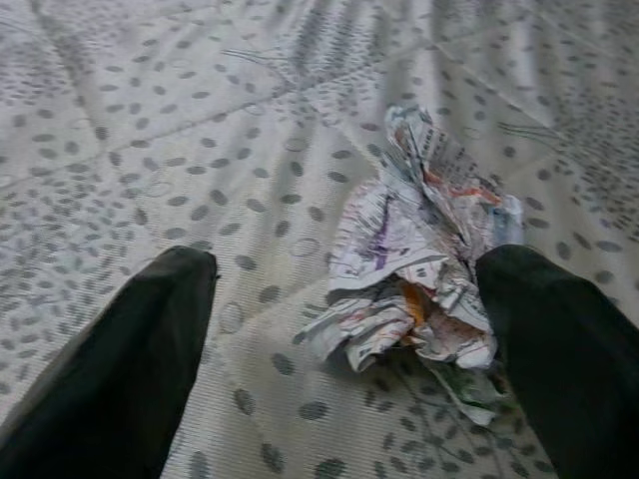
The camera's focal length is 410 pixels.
Depth reading at point column 284, row 319?
134 mm
Find out if point column 146, row 346 is farther than 90 mm from the camera
no
Estimate depth: point column 482, row 185.
139 mm
From this vantage point, how far off is point column 395, row 259?
121 mm
Find the depth of point column 323, row 152.
178 mm
Guess how far point column 62, row 214 is from the lens.
152 mm
At what distance from the camera does point column 256, row 69 appear?
207 mm
